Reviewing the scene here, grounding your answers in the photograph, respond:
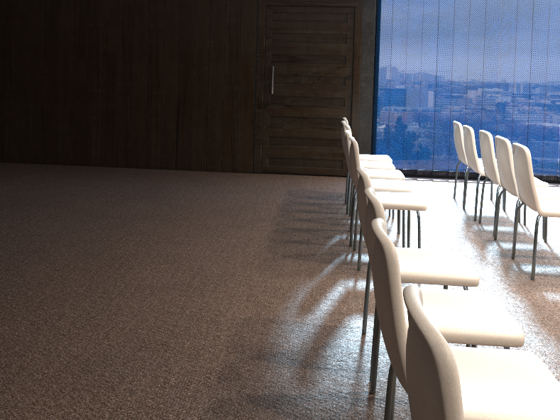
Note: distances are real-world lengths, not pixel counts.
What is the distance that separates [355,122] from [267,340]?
544 centimetres

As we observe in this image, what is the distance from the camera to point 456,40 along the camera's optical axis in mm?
8157

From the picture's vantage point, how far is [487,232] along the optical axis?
567cm

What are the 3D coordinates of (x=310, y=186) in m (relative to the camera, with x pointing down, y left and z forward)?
(-0.29, -0.37, 7.67)

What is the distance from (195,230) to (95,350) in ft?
7.73

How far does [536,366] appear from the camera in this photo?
1993mm

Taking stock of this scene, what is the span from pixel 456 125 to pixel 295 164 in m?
2.49

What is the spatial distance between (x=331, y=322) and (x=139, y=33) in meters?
6.05

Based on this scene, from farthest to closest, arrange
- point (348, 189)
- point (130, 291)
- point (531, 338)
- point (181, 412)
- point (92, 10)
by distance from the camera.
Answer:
point (92, 10) → point (348, 189) → point (130, 291) → point (531, 338) → point (181, 412)

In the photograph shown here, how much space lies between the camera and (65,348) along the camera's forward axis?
3.10 metres

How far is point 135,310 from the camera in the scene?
3.60m

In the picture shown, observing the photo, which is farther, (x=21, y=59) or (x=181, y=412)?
(x=21, y=59)

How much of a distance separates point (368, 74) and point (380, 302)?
6.75 meters

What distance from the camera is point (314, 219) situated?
5.94 meters

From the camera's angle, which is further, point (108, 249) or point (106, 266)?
point (108, 249)

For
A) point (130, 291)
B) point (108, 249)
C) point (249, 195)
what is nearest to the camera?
point (130, 291)

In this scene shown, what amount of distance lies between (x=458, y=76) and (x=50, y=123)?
5684 millimetres

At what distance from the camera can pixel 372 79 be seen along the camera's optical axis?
26.8 feet

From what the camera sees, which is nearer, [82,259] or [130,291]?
[130,291]

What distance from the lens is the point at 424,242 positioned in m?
5.24

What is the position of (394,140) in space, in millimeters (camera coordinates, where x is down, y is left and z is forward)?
(-954, -1567, 8516)

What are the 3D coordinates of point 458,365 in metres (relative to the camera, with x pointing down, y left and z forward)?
(0.46, -0.54, 2.00)

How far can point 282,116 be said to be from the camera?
8405 mm
